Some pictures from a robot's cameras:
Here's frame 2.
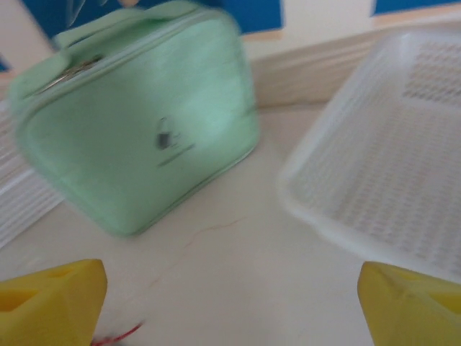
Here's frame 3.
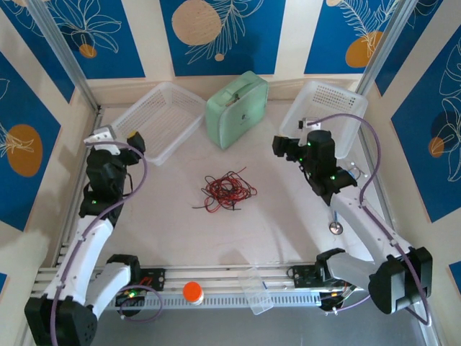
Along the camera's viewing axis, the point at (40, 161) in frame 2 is 26 cm out.
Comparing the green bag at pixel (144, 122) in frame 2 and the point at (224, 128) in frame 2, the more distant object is the point at (224, 128) in frame 2.
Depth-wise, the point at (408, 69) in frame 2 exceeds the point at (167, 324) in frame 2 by 10 cm.
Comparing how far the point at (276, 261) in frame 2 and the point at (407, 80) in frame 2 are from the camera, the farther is the point at (407, 80) in frame 2.
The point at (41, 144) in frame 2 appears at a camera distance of 25 cm.
